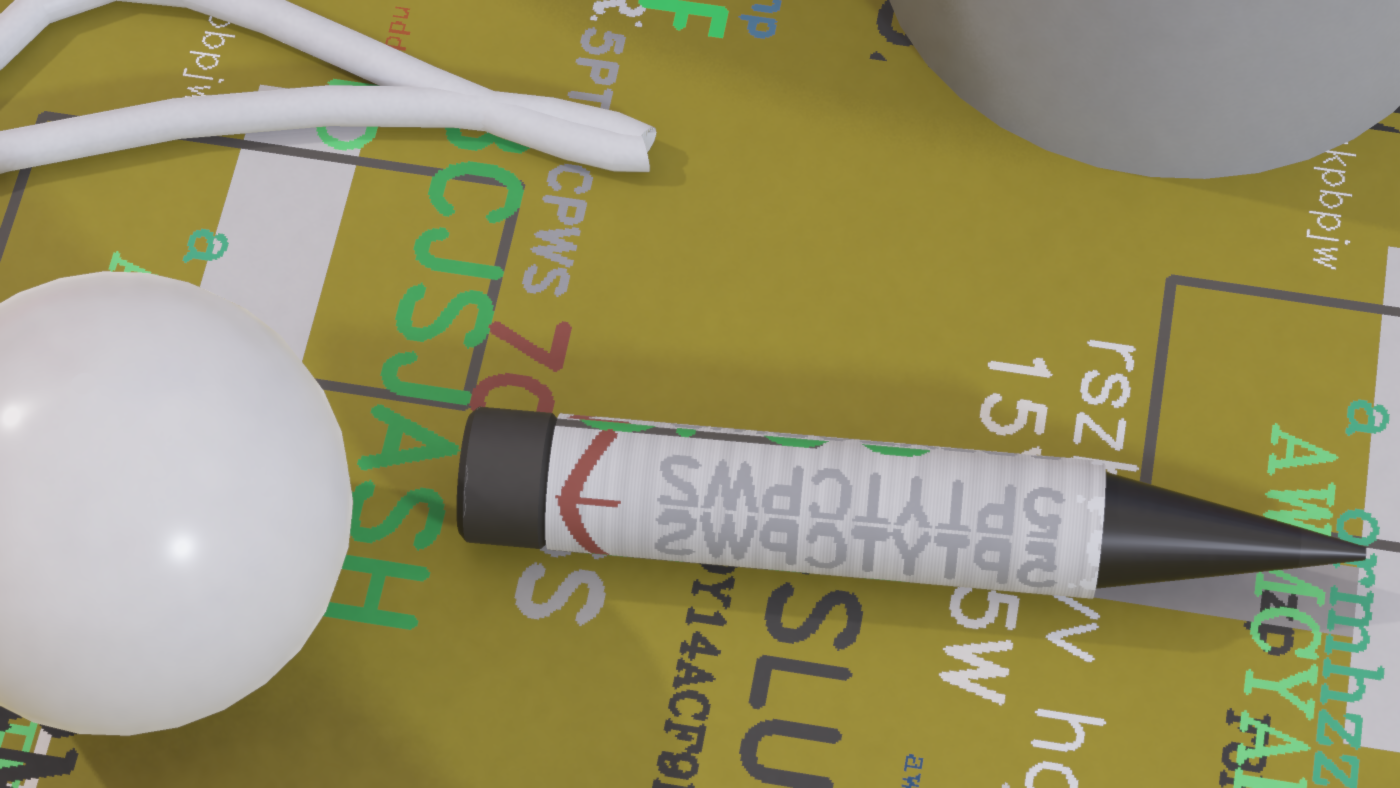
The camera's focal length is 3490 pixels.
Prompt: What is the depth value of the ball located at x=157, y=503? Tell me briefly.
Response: Close to 40.2 cm.

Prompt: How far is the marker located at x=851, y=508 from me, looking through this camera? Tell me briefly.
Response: Depth: 44.1 cm.

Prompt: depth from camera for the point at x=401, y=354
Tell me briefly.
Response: Depth: 47.3 cm.

